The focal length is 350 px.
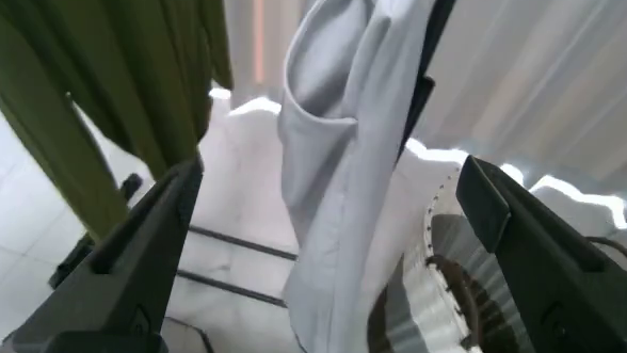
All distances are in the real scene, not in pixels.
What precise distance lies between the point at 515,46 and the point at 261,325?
1.112 metres

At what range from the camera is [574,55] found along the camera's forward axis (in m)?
1.021

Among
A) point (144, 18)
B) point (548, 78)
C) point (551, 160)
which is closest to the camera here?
point (144, 18)

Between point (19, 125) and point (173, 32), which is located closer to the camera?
point (19, 125)

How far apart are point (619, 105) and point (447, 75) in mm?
532

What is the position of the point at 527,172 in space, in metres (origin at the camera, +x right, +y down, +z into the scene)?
(0.846, -0.017, 1.369)

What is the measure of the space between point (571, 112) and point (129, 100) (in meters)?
1.314

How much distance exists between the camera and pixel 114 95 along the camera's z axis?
461 millimetres

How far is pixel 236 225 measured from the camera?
110.5 cm

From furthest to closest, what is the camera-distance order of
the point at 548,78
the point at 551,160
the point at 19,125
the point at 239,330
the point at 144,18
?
1. the point at 551,160
2. the point at 548,78
3. the point at 239,330
4. the point at 144,18
5. the point at 19,125

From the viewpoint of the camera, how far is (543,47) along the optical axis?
1035mm

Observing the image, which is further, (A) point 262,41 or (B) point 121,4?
(A) point 262,41

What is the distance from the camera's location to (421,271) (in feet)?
2.017

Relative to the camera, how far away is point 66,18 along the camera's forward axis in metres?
0.367

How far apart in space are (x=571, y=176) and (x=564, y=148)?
0.150 meters

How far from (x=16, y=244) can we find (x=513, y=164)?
5.650 feet

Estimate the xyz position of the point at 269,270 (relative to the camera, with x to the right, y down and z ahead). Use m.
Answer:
(-0.132, 0.281, 1.029)

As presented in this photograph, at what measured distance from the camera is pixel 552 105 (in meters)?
1.155

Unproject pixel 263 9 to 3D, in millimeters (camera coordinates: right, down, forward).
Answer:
(-167, -567, 1154)

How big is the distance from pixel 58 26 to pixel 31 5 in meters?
0.029

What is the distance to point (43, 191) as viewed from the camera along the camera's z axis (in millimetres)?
1086

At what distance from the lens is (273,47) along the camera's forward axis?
1253 mm

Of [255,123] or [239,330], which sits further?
[255,123]
